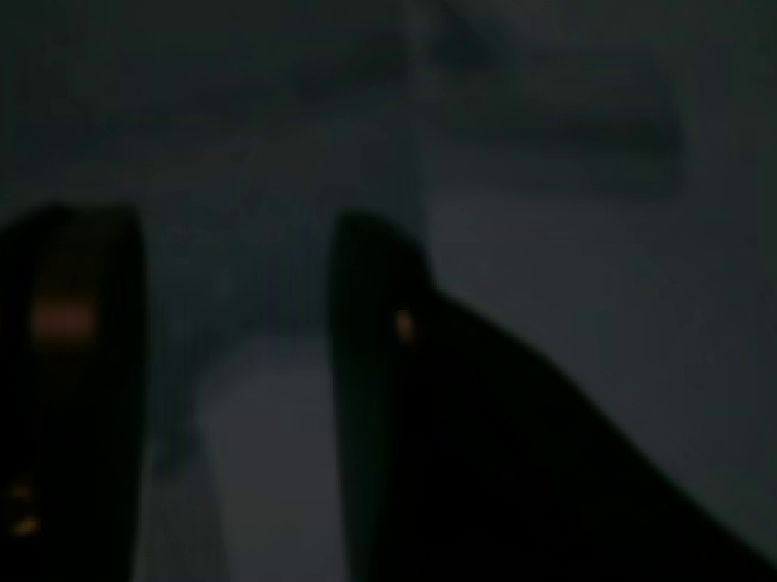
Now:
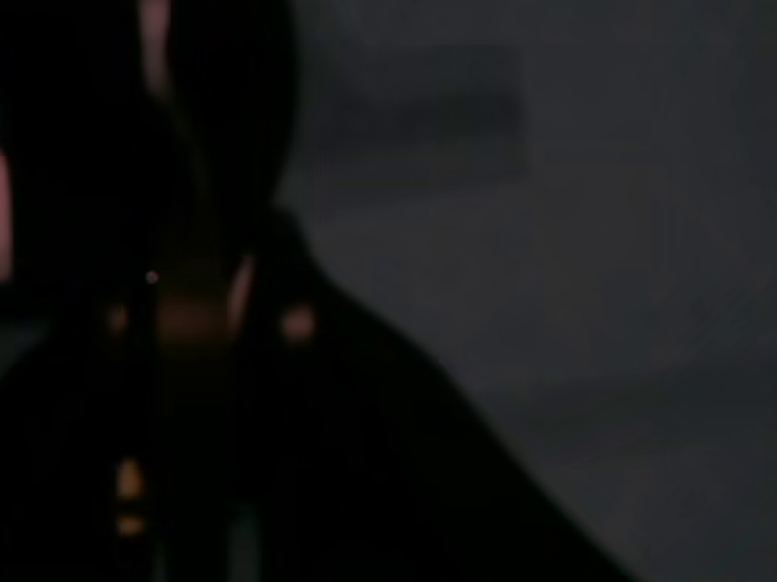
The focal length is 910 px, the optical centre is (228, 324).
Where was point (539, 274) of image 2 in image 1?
[272, 31]
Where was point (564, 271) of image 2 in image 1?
[297, 25]
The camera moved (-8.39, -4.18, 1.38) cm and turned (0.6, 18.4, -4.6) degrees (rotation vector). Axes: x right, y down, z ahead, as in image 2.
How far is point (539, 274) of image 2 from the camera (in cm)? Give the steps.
Same point in image 1: (272, 31)
Lens distortion: small
Without the rotation = (272, 31) rotated by (-0.6, -18.4, 4.6) degrees = (-2, 25)
Parallax in x = -2 - 539 = -541 px
Pixels from centre = -2 - 228 = -230 px
Depth = (focal length × move right - pixels from centre × move ahead) / parallax = (910 × (-8.39) - (-230) × 1.38) / (-541) = (-7634.9 - (-317.4)) / (-541) = -7317.5 / (-541) = 13.5 cm
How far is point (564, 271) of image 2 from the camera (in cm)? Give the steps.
Same point in image 1: (297, 25)
Lens distortion: small
Without the rotation = (297, 25) rotated by (-0.6, -18.4, 4.6) degrees = (25, 23)
Parallax in x = 25 - 564 = -539 px
Pixels from centre = 25 - 228 = -203 px
Depth = (focal length × move right - pixels from centre × move ahead) / parallax = (910 × (-8.39) - (-203) × 1.38) / (-539) = (-7634.9 - (-280.14)) / (-539) = -7354.76 / (-539) = 13.6 cm
